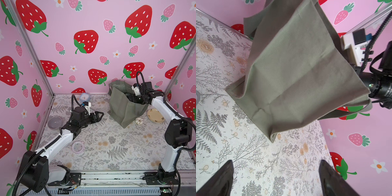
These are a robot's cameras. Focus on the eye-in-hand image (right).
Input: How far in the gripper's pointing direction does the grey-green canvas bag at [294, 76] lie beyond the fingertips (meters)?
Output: 0.182m.
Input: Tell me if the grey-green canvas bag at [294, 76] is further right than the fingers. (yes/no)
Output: Yes.
